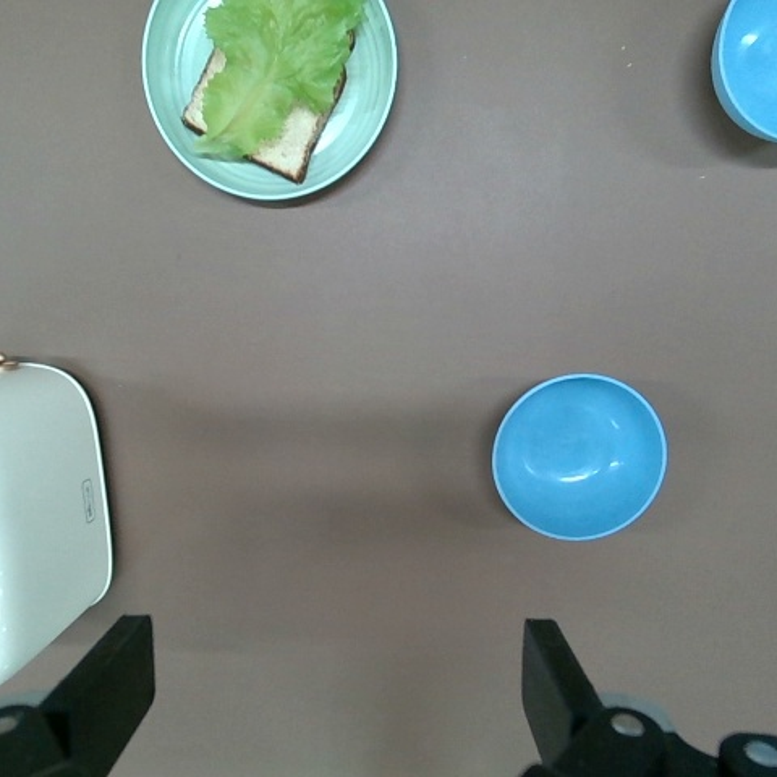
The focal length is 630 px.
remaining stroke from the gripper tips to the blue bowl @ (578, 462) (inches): 14.4
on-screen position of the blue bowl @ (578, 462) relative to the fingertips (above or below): above
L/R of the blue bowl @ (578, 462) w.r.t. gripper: right
